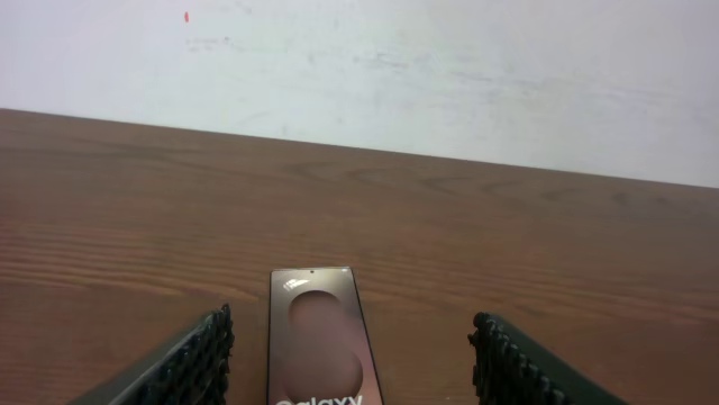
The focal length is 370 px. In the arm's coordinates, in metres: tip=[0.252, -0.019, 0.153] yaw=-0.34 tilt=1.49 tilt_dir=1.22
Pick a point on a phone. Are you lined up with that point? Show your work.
Phone: pixel (320, 336)
Spot straight below the gripper: below the picture
Gap right in the picture ≈ -0.008 m
Gap up in the picture ≈ 0.122 m
Picture right, in the arm's axes = (cos(yaw), sin(yaw)) = (cos(-0.34), sin(-0.34)) = (0.943, -0.333)
Picture up, in the arm's axes = (-sin(yaw), cos(yaw)) = (0.333, 0.943)
Move = gap right × picture right + gap up × picture up = -0.008 × (0.943, -0.333) + 0.122 × (0.333, 0.943) = (0.033, 0.118) m
Target = tip + move = (0.252, -0.019) + (0.033, 0.118) = (0.285, 0.099) m
Distance to move = √(0.033² + 0.118²) = 0.123 m
Lined up (within 0.02 m)? 0.123 ≥ 0.02, so no
